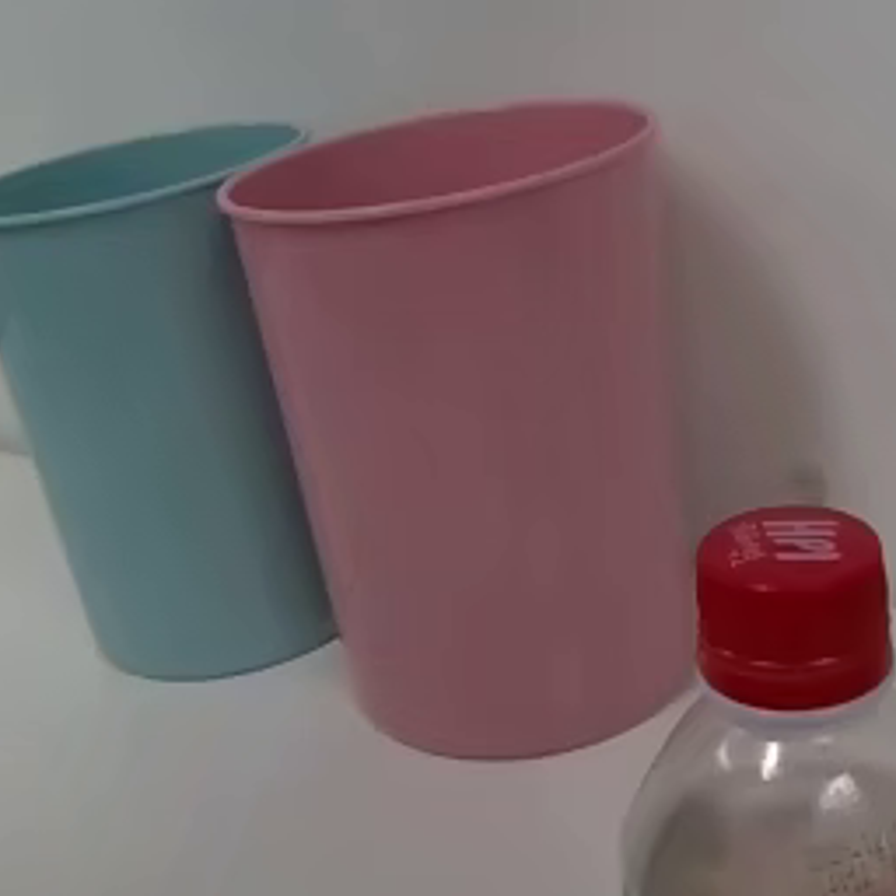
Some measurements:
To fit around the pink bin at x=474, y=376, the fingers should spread 14.2cm.
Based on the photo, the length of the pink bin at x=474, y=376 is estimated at 26.9cm.
